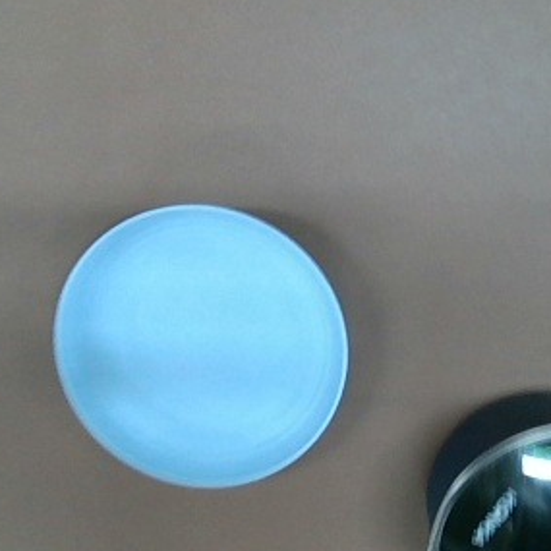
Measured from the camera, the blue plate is 52.2 centimeters away.
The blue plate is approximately 19.6 centimeters in width.
